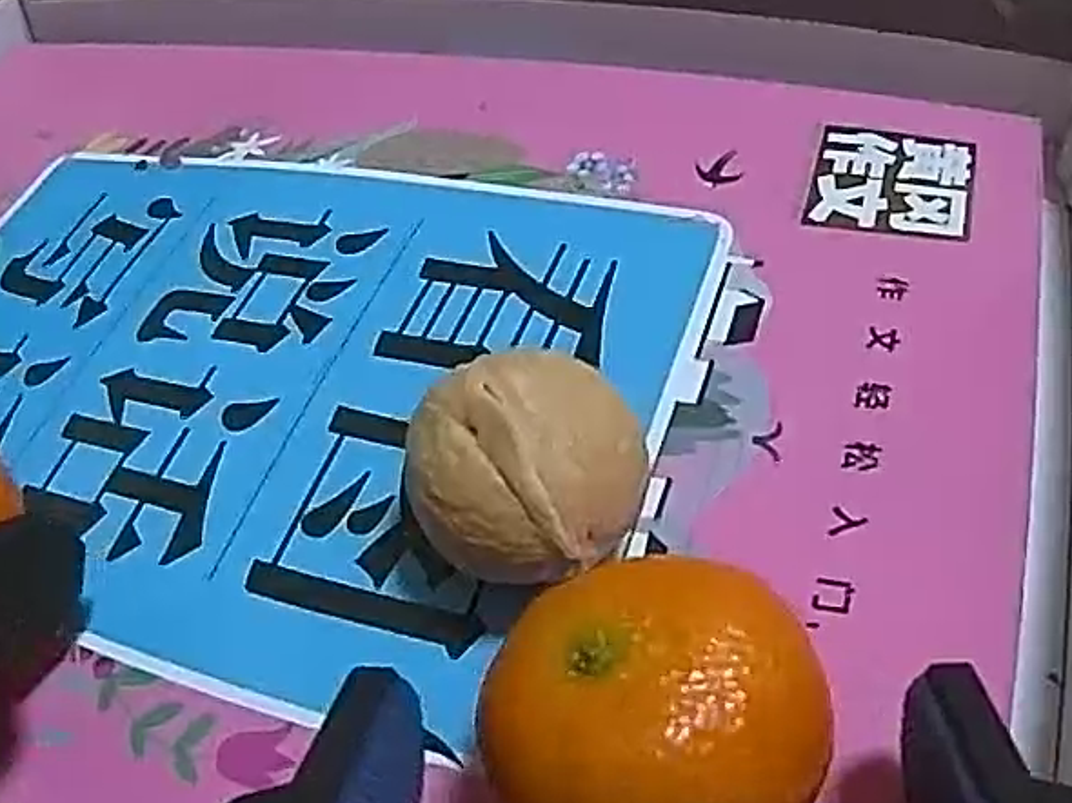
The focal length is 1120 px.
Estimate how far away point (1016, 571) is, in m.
0.152
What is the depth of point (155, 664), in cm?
14.8
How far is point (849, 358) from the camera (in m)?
0.182
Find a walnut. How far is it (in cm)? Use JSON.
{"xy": [527, 469], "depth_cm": 13.8}
